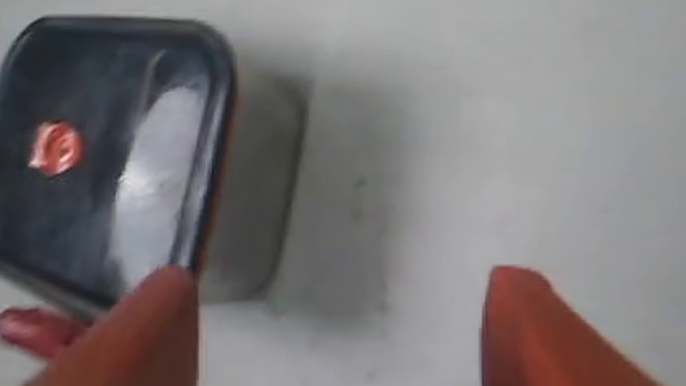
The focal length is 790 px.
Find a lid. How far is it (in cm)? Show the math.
Position in the image: (97, 180)
Edges: (71, 307), (126, 20)
Size in the image = sqrt((126 - 71)**2 + (307 - 20)**2) = 292 px
Real size ~ 15.2 cm
Depth = focal length * real size / size in the image = 790 * 15.2 / 292 = 41.1 cm
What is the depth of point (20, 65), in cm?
49.1
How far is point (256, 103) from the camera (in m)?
0.380
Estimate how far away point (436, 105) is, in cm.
37.7
